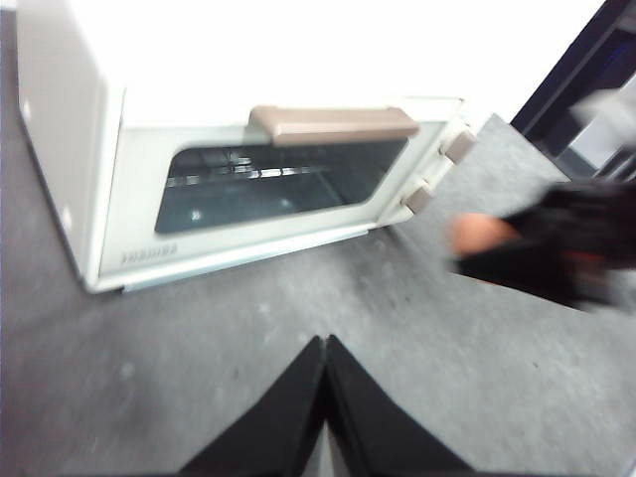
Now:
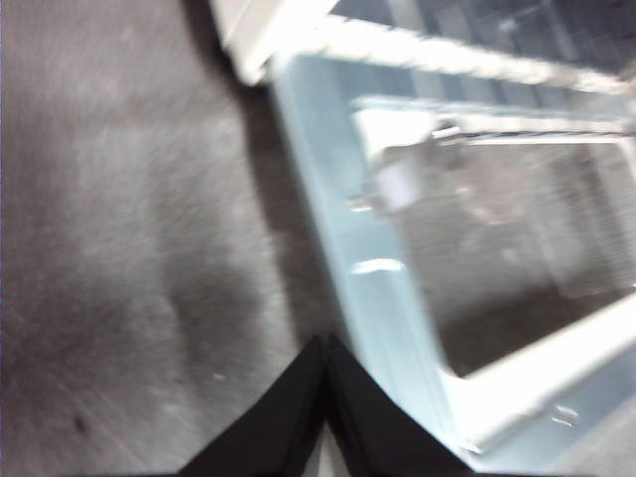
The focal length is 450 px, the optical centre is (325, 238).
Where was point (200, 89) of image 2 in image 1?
[77, 300]
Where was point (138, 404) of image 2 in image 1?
[52, 462]
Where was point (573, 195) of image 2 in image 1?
[359, 286]
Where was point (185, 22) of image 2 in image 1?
[67, 269]
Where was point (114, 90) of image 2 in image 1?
[30, 315]
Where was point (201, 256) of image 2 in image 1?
[82, 384]
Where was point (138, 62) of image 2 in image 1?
[42, 297]
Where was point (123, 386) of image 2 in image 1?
[44, 454]
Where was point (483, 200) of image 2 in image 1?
[280, 308]
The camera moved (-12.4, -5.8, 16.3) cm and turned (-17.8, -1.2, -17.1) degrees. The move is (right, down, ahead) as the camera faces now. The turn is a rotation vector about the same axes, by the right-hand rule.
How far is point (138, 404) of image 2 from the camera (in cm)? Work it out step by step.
Match in image 1: (52, 462)
Lens distortion: small
With the camera's turn undone = (52, 462) rotated by (17.8, 1.2, 17.1) degrees = (54, 228)
Parallax in y = 228 − 404 = -176 px
Pixels from centre = 228 − 238 = -10 px
Depth = (focal length × move down − pixels from centre × move ahead) ÷ parallax = (450 × (-5.8) − (-10) × 16.3) ÷ (-176) = (-2610 − (-163)) ÷ (-176) = -2447 ÷ (-176) = 13.9 cm
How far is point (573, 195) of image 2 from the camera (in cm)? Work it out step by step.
Match in image 1: (359, 286)
Lens distortion: small
With the camera's turn undone = (359, 286) rotated by (17.8, 1.2, 17.1) degrees = (374, 156)
Parallax in x = 374 − 573 = -199 px
Pixels from centre = 374 − 325 = 49 px
Depth = (focal length × move right − pixels from centre × move ahead) ÷ parallax = (450 × (-12.4) − 49 × 16.3) ÷ (-199) = (-5580 − 798.7) ÷ (-199) = -6378.7 ÷ (-199) = 32.1 cm
